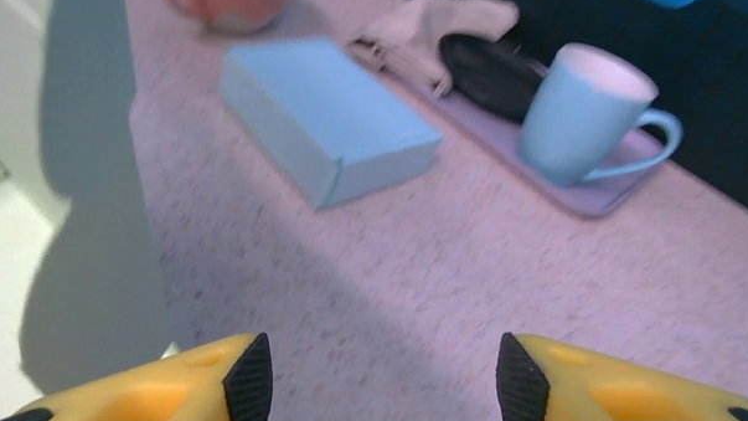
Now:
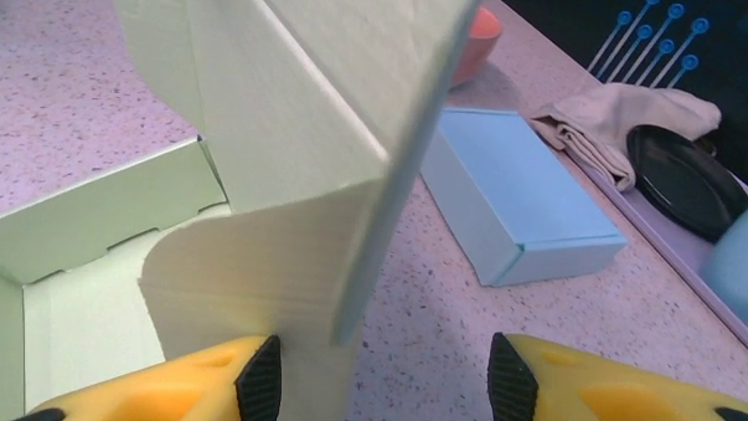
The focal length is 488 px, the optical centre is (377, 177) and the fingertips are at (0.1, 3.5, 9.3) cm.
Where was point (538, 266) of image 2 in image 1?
[364, 177]
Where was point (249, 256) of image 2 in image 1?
out of view
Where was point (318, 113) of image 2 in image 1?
out of view
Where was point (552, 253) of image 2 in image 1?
[373, 162]
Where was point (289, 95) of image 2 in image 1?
out of view
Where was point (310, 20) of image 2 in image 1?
out of view
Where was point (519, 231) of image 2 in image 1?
[337, 146]
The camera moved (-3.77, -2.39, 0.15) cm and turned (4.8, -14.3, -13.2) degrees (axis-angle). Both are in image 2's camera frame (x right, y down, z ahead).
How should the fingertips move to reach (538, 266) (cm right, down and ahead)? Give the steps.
In image 1: (364, 177)
Lens distortion: small
Corrected for the turn = (364, 177) rotated by (-4.8, 14.3, 13.2) degrees = (482, 230)
Parallax in x = 482 − 538 = -56 px
Pixels from centre = 482 − 377 = 105 px
Depth = (focal length × move right − pixels from centre × move ahead) ÷ parallax = (488 × (-3.77) − 105 × 0.15) ÷ (-56) = (-1839.76 − 15.75) ÷ (-56) = -1855.51 ÷ (-56) = 33.1 cm
Right of the camera = (x − centre x) × depth ÷ focal length = (538 − 377) × 33.1 ÷ 488 = 10.9 cm
Down from the camera = (y − centre y) × depth ÷ focal length = (266 − 177) × 33.1 ÷ 488 = 6.0 cm
From the fingertips = (right, down, depth) − fingertips = (10.9, 6.0, 33.1) − (0.1, 3.5, 9.3) = (10.8, 2.5, 23.8) cm
Is that point where the fingertips would close? no
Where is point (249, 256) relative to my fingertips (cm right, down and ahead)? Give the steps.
In image 1: out of view, so can't triangulate
Depth by eye ≈ 8.0 cm
Right of the camera = (x − centre x) × depth ÷ focal length = (249 − 377) × 8.0 ÷ 488 = -2.1 cm
Down from the camera = (y − centre y) × depth ÷ focal length = (256 − 177) × 8.0 ÷ 488 = 1.3 cm
From the fingertips = (right, down, depth) − fingertips = (-2.1, 1.3, 8.0) − (0.1, 3.5, 9.3) = (-2.2, -2.2, -1.3) cm
Is that point where the fingertips would close? no
